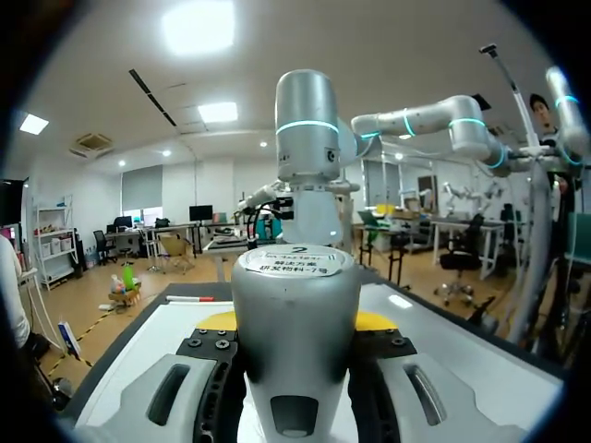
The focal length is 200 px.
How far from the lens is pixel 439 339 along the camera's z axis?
8.95 inches

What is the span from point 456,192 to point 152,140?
5.918m

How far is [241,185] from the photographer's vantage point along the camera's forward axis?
472.5cm

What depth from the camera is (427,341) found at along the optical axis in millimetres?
234

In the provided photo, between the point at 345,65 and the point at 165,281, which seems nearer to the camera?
the point at 345,65

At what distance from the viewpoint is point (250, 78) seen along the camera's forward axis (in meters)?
1.863

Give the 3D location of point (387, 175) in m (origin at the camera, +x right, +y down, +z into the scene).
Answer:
(2.252, -1.369, 4.597)

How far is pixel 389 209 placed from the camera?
170.24 inches

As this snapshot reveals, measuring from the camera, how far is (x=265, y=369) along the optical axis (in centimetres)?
6.5

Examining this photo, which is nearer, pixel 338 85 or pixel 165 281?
pixel 338 85

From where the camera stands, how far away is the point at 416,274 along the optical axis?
2.494m

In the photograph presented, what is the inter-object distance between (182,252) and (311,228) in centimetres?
336.6

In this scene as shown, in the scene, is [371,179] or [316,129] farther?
[371,179]

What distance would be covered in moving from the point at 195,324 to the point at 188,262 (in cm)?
353.9

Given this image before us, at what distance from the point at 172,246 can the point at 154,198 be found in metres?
2.373

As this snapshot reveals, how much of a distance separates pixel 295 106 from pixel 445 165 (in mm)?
5514

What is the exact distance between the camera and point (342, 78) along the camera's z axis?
1.936 m

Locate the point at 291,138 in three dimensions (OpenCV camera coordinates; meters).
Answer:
(-0.013, -0.125, 0.253)

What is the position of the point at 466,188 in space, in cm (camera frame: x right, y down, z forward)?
(305.0, -73.2, 256.8)

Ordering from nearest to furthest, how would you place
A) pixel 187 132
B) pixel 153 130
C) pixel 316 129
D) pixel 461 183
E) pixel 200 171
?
pixel 316 129 < pixel 153 130 < pixel 187 132 < pixel 461 183 < pixel 200 171

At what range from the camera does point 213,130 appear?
3194mm

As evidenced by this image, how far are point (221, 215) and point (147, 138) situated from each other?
8.505 ft

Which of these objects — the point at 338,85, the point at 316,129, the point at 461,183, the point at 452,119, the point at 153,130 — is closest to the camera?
the point at 316,129
